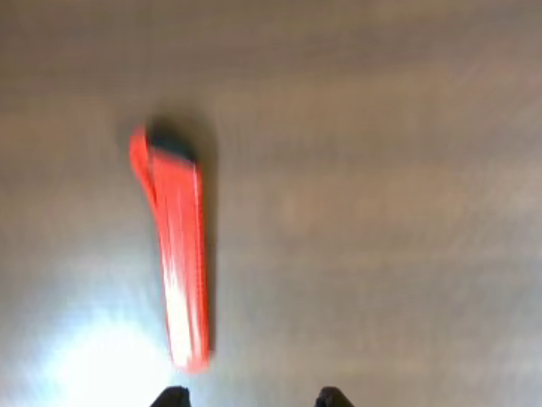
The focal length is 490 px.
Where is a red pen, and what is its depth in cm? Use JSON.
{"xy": [166, 167], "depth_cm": 25.0}
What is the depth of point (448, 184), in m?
0.241
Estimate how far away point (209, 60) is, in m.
0.243
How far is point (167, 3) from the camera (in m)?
0.237
